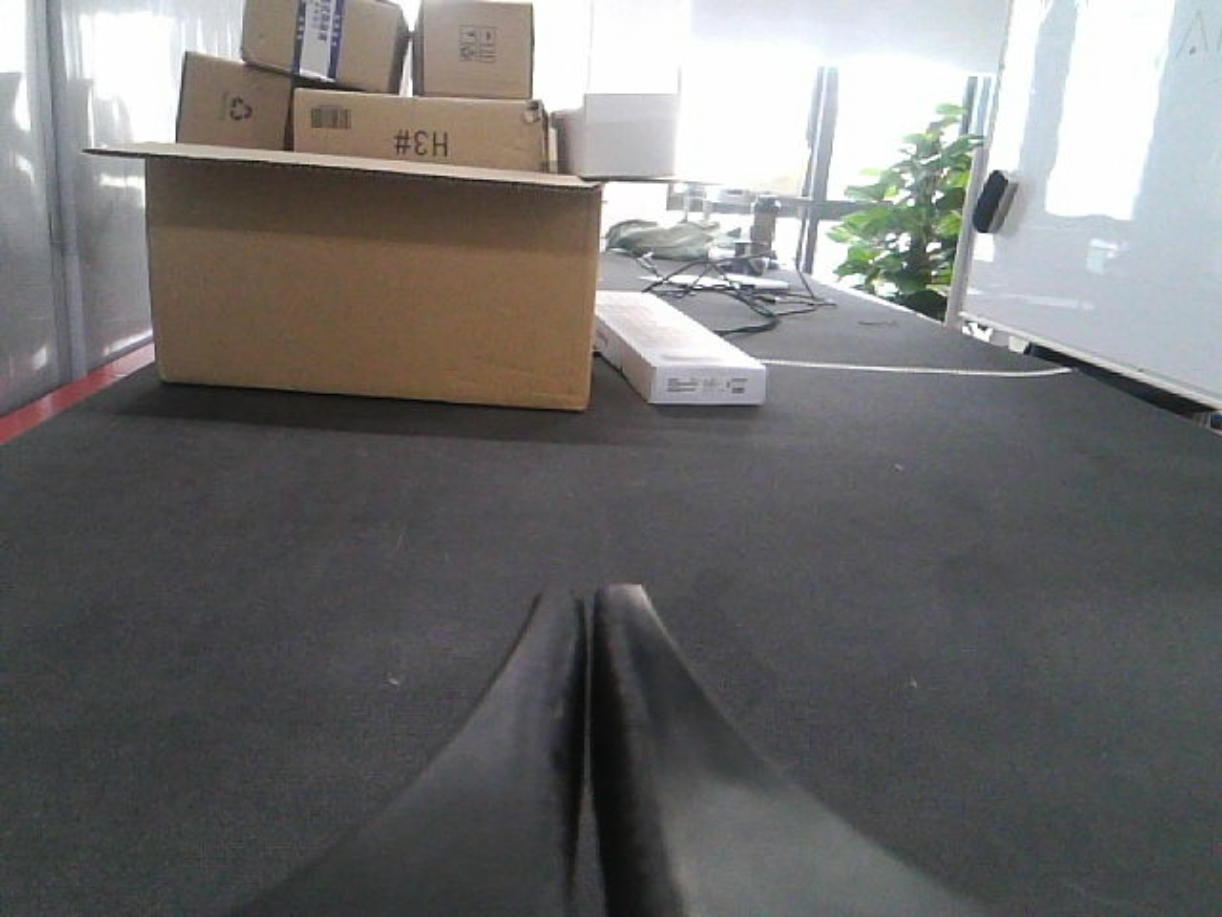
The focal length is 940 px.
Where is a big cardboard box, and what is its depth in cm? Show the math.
Location: (308, 272)
Edge pixels: (149, 260), (595, 293)
Size in pixels = √((595 - 149)² + (293 - 260)²) = 447 px
Real size ≈ 44.1 cm
Depth = focal length · real size / size in pixels = 940 · 44.1 / 447 = 92.7 cm
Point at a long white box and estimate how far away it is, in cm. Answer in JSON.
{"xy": [663, 352], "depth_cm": 112.3}
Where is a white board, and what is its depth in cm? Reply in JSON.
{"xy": [1100, 268], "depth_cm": 142.4}
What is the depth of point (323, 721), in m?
0.442
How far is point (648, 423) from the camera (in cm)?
98.3
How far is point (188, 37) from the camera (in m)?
1.305
